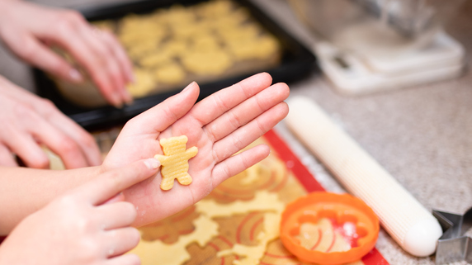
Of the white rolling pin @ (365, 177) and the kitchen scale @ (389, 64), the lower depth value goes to the white rolling pin.
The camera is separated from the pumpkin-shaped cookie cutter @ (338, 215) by 0.62 m.
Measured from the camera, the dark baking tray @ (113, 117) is 0.79 m away.
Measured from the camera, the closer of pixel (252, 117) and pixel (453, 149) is pixel (252, 117).
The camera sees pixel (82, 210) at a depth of 0.47 m.
